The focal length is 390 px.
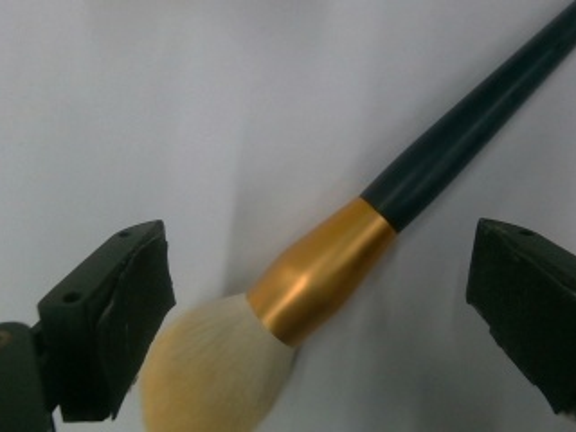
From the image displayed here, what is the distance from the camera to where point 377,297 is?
13.4 centimetres

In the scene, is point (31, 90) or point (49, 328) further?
point (31, 90)

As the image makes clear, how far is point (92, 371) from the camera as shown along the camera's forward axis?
63 mm

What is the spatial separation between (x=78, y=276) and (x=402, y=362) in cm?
10.8

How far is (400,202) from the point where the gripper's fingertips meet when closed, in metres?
0.028

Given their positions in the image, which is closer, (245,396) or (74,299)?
(74,299)

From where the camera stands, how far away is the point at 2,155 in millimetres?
151

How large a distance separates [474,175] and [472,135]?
0.017 m

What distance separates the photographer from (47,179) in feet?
0.489

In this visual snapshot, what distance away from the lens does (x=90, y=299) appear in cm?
6.3

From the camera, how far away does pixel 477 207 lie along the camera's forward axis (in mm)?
129

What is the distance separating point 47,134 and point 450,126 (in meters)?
0.145

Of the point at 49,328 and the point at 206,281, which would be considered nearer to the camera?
the point at 49,328

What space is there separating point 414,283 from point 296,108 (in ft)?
0.236

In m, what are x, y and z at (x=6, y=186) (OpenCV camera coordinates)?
(-0.112, -0.012, 0.151)

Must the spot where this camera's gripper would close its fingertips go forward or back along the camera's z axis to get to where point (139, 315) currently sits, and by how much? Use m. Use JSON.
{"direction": "back", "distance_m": 0.034}

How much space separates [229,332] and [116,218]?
6.8 centimetres

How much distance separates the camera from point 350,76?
13.3 centimetres

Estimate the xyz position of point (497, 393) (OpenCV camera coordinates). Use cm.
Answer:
(6.9, 5.9, 13.0)

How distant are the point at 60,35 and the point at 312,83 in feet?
0.324

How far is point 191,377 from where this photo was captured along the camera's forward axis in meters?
0.107

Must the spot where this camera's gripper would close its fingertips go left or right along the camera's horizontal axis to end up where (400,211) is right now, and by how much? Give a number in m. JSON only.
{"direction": "right", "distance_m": 0.026}

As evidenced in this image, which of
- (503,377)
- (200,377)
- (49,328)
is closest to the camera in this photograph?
(49,328)

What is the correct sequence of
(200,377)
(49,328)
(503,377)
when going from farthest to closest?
1. (503,377)
2. (200,377)
3. (49,328)

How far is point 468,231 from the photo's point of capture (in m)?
0.129

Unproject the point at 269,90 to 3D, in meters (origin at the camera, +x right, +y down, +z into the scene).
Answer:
(-0.007, -0.044, 0.137)

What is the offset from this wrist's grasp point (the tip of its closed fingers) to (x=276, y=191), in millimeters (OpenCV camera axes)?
(-11, -16, 24)
